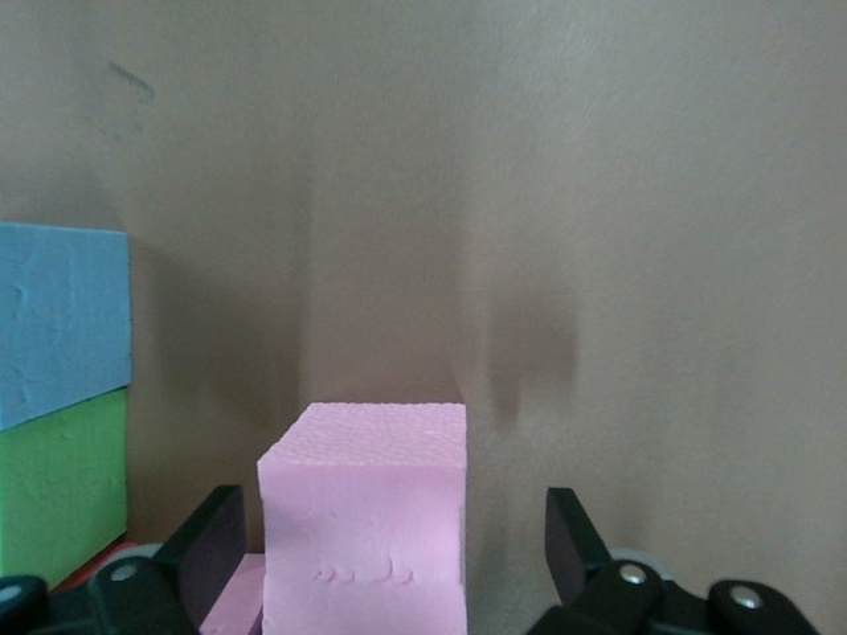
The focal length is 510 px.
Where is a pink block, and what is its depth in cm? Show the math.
Pixel: (363, 482)
Edges: (265, 519), (462, 519)
Span in pixels = 462 - 265 = 197 px
True span ≈ 5.3 cm
Distance = focal length · true span / span in pixels = 510 · 5.3 / 197 = 13.7 cm
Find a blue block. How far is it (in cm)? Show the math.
Pixel: (62, 277)
Edges: (65, 229), (65, 406)
Span in pixels = 406 - 229 = 177 px
True span ≈ 5.9 cm
Distance = focal length · true span / span in pixels = 510 · 5.9 / 177 = 17.0 cm
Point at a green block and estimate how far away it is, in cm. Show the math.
Pixel: (62, 459)
Edges: (63, 409), (63, 580)
Span in pixels = 580 - 409 = 171 px
True span ≈ 6.2 cm
Distance = focal length · true span / span in pixels = 510 · 6.2 / 171 = 18.5 cm
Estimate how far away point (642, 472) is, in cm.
19.6
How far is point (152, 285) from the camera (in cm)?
19.8
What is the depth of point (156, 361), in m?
0.202
